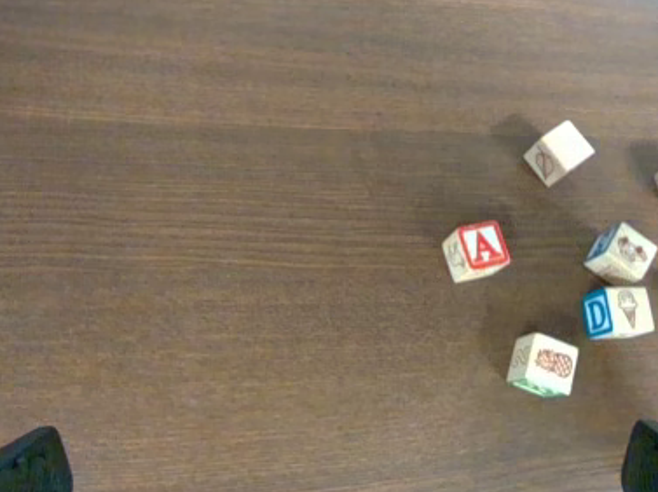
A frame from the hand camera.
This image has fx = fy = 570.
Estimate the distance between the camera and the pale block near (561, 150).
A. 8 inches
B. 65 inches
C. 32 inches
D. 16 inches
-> D. 16 inches
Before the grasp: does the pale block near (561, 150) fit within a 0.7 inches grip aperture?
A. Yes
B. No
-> B. No
